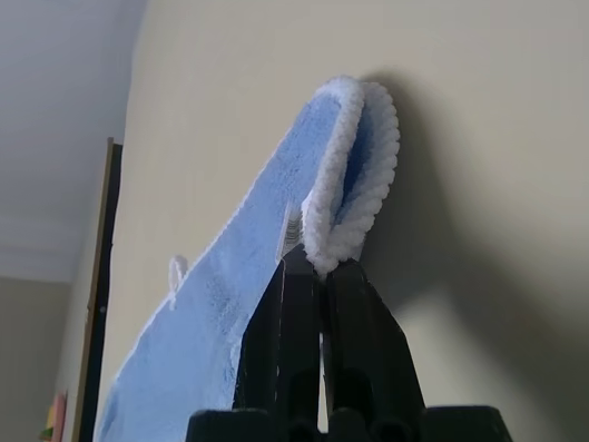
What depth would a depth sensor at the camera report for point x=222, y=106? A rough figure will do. I'd say 350 millimetres.
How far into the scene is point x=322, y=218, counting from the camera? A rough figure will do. Depth: 121 millimetres.
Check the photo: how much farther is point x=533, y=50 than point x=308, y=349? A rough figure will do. Estimated 32 millimetres.
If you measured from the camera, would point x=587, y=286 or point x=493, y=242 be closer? I'd say point x=587, y=286.
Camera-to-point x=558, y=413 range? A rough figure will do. Its depth is about 97 millimetres.
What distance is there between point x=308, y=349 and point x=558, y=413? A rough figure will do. Approximately 58 millimetres.
